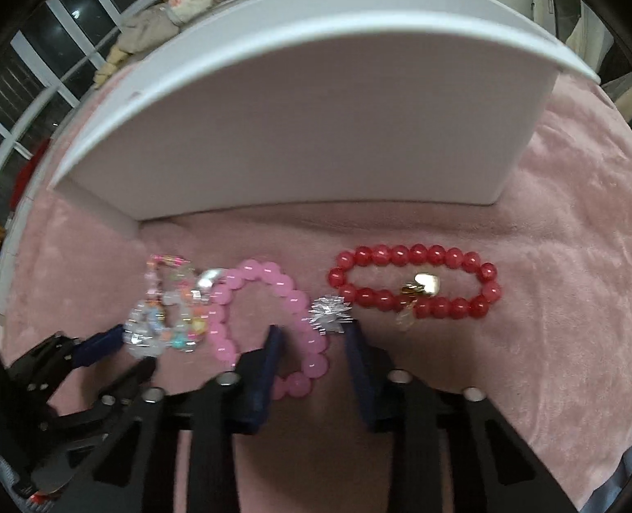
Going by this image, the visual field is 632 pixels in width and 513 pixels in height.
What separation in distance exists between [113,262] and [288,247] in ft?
0.541

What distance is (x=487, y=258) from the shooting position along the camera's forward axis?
10.1cm

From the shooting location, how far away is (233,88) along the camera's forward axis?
2.51 inches

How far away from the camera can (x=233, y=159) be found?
0.338ft

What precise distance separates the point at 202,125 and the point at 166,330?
123 mm

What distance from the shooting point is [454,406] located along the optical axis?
61 mm

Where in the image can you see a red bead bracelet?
[412, 280]

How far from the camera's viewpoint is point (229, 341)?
12.0 centimetres

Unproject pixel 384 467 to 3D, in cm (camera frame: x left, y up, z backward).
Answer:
(-2.9, -8.6, -7.4)

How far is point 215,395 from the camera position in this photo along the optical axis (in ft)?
0.210

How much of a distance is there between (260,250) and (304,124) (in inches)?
2.99

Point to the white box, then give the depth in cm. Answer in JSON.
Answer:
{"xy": [314, 129], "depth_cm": 8.3}

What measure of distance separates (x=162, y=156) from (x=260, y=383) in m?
0.110

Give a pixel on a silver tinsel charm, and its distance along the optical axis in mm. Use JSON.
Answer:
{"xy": [330, 313], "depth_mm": 113}

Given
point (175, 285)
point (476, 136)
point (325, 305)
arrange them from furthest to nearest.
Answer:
point (175, 285) > point (325, 305) > point (476, 136)

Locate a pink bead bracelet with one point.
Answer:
[269, 289]

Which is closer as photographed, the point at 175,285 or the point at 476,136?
the point at 476,136

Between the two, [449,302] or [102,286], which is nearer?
[449,302]

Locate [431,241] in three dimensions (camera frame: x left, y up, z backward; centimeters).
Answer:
(-5.6, 0.8, -11.3)

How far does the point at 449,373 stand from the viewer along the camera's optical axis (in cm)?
8.5

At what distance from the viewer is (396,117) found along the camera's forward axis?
71mm
